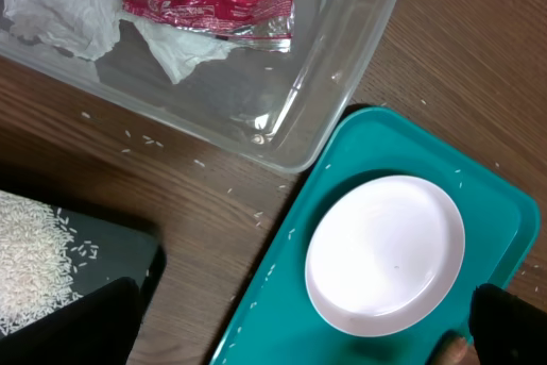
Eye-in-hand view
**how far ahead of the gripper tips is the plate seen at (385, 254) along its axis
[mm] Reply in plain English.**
The axial distance from the jaws to the plate seen at (385, 254) is 236 mm.

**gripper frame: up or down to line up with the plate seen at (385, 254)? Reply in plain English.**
To aim directly at the plate seen at (385, 254), the end effector must shift, in its own frame, down.

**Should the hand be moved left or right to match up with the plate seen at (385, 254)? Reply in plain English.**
In this image, the plate seen at (385, 254) sits on the gripper's right.

